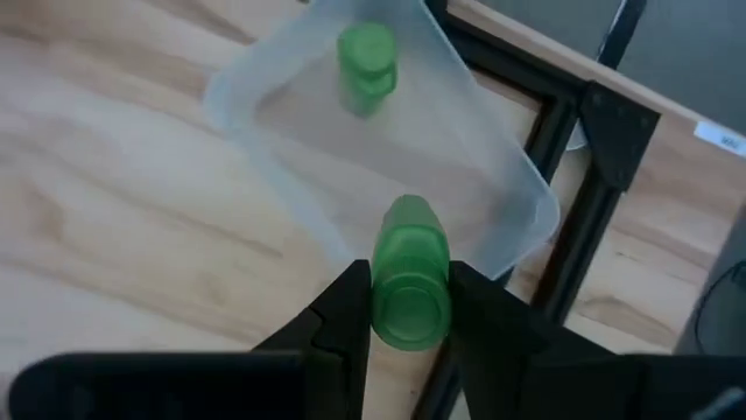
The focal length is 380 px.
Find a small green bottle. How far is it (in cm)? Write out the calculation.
Position in the image: (410, 254)
Endpoints: (372, 273), (448, 272)
Apparent span = sqrt((448 - 372)^2 + (273 - 272)^2) = 76 px
True span: about 1.9 cm
Distance = focal length * true span / apparent span = 380 * 1.9 / 76 = 9.5 cm
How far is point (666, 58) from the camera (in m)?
1.184
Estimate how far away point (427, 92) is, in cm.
26.6
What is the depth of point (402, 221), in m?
0.115
